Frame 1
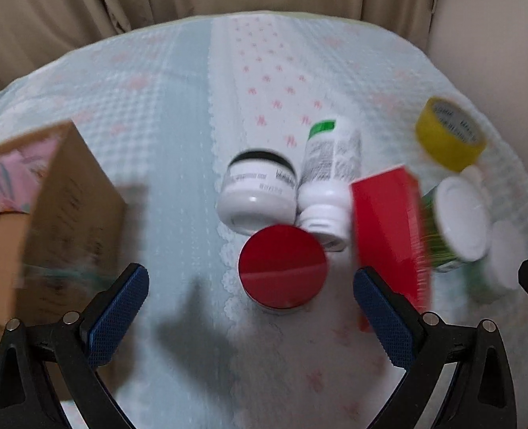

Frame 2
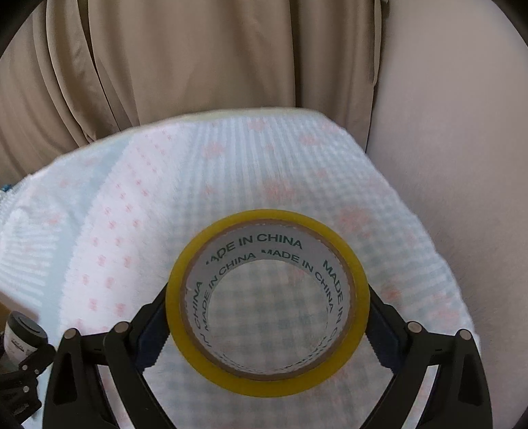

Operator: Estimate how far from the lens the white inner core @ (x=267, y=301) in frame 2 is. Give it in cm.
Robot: Approx. 17.5 cm.
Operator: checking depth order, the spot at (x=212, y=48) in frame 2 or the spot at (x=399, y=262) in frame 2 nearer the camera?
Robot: The spot at (x=399, y=262) in frame 2.
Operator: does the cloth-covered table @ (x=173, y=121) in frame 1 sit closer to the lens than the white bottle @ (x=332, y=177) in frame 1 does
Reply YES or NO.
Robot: NO.
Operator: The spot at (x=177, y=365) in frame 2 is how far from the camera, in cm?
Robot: Approx. 13.4 cm.
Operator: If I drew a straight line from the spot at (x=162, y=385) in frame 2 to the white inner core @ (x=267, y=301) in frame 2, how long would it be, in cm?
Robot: Approx. 12.9 cm.
